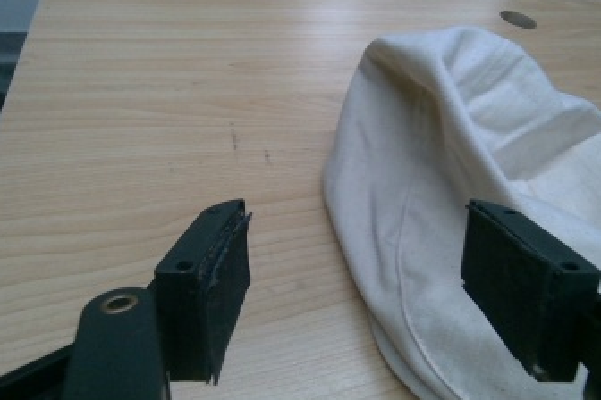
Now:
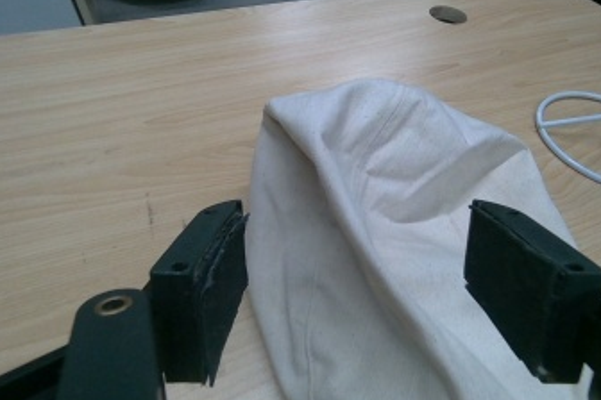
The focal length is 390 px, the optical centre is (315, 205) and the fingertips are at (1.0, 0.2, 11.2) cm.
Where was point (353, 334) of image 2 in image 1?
[447, 257]
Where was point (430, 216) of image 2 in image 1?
[510, 179]
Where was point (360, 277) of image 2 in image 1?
[455, 207]
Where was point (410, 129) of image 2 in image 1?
[509, 82]
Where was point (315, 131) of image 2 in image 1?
[437, 55]
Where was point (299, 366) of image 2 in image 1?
[388, 282]
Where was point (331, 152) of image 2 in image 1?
[451, 79]
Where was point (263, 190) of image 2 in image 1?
[356, 125]
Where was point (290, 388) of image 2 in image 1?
[378, 302]
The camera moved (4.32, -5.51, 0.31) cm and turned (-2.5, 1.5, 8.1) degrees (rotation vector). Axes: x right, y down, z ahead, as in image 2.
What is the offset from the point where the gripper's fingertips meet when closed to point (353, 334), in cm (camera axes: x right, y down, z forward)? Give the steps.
In image 1: (447, 257)
Lens distortion: small
Corrected for the turn = (447, 257) rotated by (2.5, -1.5, -8.1) degrees = (440, 221)
Disparity in y = 221 - 334 = -113 px
Pixels from centre = 221 - 205 = 16 px
Depth = (focal length * move down - pixels from centre * move ahead) / disparity = (390 * (-5.51) - 16 * 0.31) / (-113) = (-2148.9 - 4.96) / (-113) = -2153.86 / (-113) = 19.1 cm
Right of the camera = (x - centre x) * depth / focal length = (353 - 315) * 19.1 / 390 = 1.9 cm
Down from the camera = (y - centre y) * depth / focal length = (334 - 205) * 19.1 / 390 = 6.3 cm
Offset = (right, down, depth) - fingertips = (1.9, 6.3, 19.1) - (1.0, 0.2, 11.2) = (0.9, 6.1, 7.9) cm
Between the fingers? no
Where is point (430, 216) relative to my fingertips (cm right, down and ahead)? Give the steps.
In image 1: (510, 179)
Lens distortion: small
Corrected for the turn = (510, 179) rotated by (2.5, -1.5, -8.1) degrees = (492, 136)
Disparity in y = 136 - 216 = -80 px
Pixels from centre = 136 - 205 = -69 px
Depth = (focal length * move down - pixels from centre * move ahead) / disparity = (390 * (-5.51) - (-69) * 0.31) / (-80) = (-2148.9 - (-21.39)) / (-80) = -2127.51 / (-80) = 26.6 cm
Right of the camera = (x - centre x) * depth / focal length = (430 - 315) * 26.6 / 390 = 7.8 cm
Down from the camera = (y - centre y) * depth / focal length = (216 - 205) * 26.6 / 390 = 0.8 cm
Offset = (right, down, depth) - fingertips = (7.8, 0.8, 26.6) - (1.0, 0.2, 11.2) = (6.8, 0.6, 15.4) cm
Between the fingers? no
